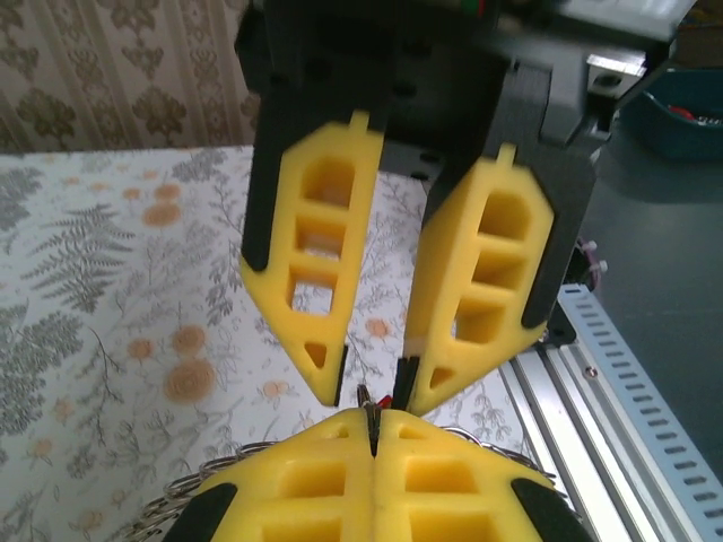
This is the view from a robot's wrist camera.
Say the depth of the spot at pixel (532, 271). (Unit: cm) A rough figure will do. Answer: The spot at pixel (532, 271) sits about 10cm away.
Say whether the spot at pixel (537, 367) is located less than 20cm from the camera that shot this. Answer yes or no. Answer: no
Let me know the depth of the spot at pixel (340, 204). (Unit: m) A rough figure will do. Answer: It's roughly 0.11m from the lens.
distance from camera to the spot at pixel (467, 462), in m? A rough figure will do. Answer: Estimated at 0.07m.
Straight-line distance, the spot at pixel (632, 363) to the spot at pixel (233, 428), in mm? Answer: They're about 344mm apart.
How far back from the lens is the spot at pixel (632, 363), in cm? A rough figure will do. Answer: 39cm, roughly.
